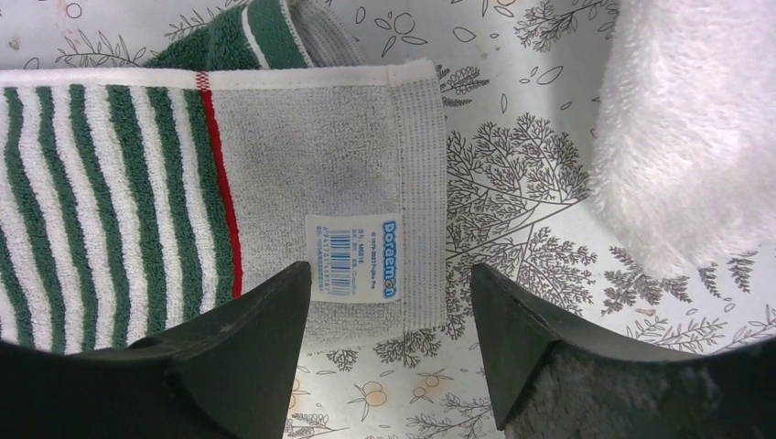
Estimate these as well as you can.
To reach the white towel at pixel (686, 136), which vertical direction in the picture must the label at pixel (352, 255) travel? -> Up
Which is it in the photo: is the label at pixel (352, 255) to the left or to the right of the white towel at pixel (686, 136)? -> Left
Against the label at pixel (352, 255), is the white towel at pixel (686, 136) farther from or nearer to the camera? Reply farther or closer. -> Closer
